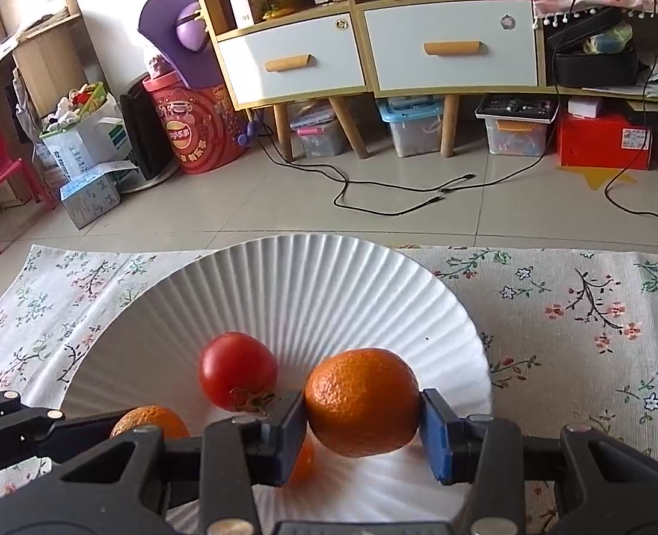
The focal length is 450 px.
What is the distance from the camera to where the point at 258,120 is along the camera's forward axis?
1.240 m

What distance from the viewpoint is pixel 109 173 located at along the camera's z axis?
1.363 m

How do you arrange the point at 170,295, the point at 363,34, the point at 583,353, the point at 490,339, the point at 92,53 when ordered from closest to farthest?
the point at 583,353 → the point at 490,339 → the point at 170,295 → the point at 363,34 → the point at 92,53

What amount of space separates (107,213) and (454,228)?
3.676 feet

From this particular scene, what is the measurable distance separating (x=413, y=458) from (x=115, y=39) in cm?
178.9

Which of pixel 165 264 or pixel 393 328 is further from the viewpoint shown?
pixel 165 264

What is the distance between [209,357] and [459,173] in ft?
2.944

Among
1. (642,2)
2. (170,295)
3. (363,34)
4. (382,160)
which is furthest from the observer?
(382,160)

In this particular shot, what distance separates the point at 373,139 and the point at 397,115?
14.2cm

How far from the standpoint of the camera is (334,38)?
922mm

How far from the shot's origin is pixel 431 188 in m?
0.975

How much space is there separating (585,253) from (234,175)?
1147 millimetres

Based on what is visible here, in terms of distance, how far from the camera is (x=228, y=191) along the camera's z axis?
120.7 cm

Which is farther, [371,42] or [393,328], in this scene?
[371,42]

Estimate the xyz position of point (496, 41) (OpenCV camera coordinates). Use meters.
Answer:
(0.337, -0.477, 0.800)

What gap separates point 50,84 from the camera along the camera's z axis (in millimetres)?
1410

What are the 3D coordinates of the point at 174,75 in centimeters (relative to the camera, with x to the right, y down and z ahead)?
(-45.5, -55.9, 116.4)

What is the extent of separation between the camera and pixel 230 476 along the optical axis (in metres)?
0.069

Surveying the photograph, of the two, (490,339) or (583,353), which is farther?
(490,339)

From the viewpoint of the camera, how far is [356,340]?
219 mm

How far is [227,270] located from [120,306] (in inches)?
4.88

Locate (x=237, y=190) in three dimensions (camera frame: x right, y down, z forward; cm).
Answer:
(-25.1, -21.0, 119.4)

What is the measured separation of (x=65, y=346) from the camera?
30.2 cm
